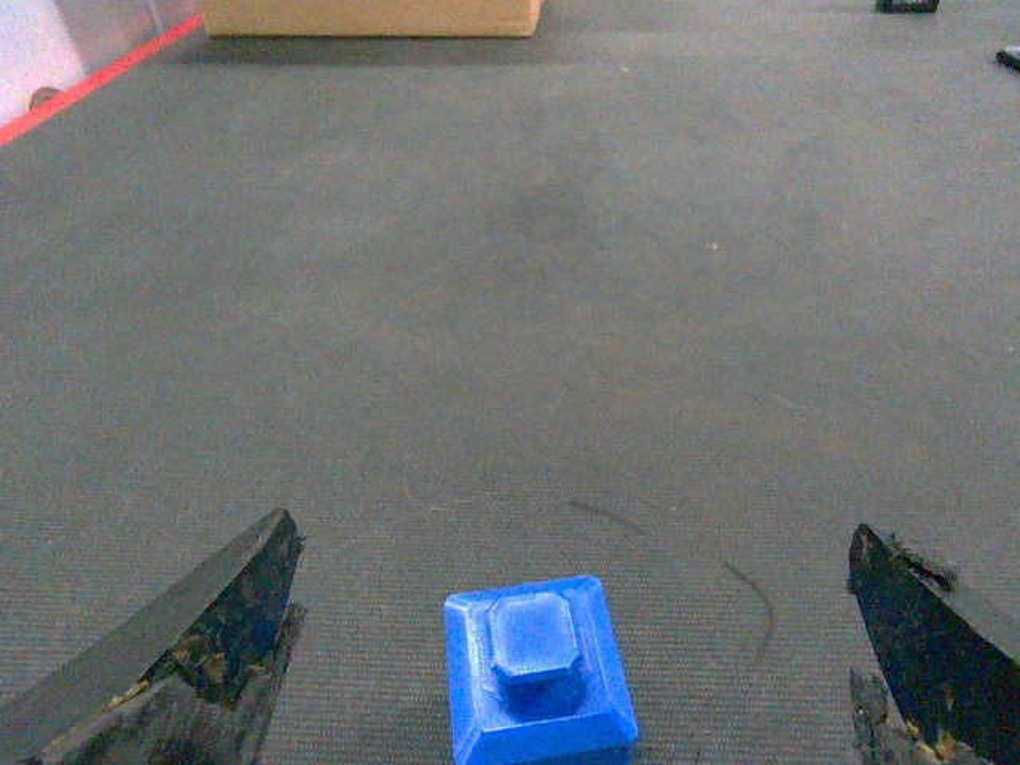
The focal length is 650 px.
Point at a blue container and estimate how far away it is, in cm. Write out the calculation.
Location: (539, 694)
Edge pixels: (450, 679), (622, 669)
Apparent size = sqrt((622 - 450)^2 + (679 - 669)^2) = 172 px
Real size ≈ 4.6 cm
Depth = focal length * real size / apparent size = 650 * 4.6 / 172 = 17.4 cm
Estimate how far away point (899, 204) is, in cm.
51.5
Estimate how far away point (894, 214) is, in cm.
50.1
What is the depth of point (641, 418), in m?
0.336
